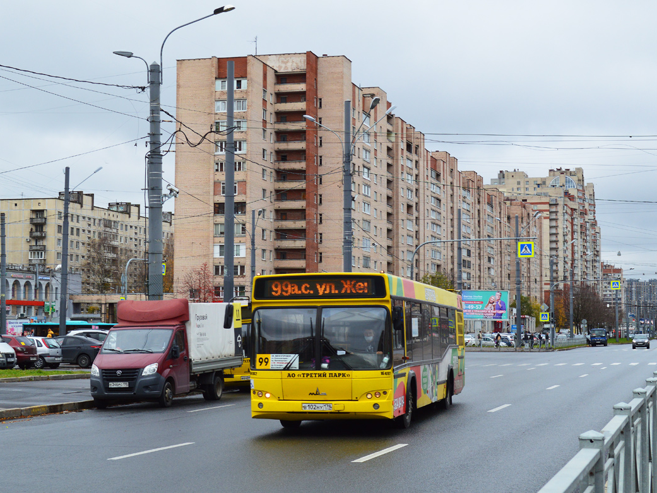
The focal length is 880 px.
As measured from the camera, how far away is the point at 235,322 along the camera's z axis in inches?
958

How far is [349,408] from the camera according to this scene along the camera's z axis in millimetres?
13581

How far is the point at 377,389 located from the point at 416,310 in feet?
9.79

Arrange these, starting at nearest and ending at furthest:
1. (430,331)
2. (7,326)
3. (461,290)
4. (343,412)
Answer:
(343,412) → (430,331) → (461,290) → (7,326)

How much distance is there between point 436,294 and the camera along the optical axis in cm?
1897

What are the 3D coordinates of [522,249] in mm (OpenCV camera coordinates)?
(11232, 147, 51023)

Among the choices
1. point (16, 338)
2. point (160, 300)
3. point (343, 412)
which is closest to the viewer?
point (343, 412)

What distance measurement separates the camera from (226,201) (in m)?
27.6

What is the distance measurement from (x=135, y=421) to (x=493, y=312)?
58956mm

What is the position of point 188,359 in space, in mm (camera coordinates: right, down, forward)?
(-3476, 2804, 21849)

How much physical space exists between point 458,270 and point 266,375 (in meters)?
44.9

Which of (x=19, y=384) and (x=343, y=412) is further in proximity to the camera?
(x=19, y=384)

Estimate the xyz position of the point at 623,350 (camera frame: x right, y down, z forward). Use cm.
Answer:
(2592, 909, 7757)

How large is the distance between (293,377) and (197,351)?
8837mm

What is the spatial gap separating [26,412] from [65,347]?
24.9 metres

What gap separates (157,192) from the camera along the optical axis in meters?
23.1

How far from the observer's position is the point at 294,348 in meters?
14.0

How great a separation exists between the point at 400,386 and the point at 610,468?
9.58 metres

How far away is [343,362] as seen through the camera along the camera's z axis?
1375cm

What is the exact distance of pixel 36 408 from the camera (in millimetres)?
18688

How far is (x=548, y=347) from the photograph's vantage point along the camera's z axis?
73.5 m

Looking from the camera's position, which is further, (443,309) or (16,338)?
(16,338)

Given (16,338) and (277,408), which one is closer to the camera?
(277,408)
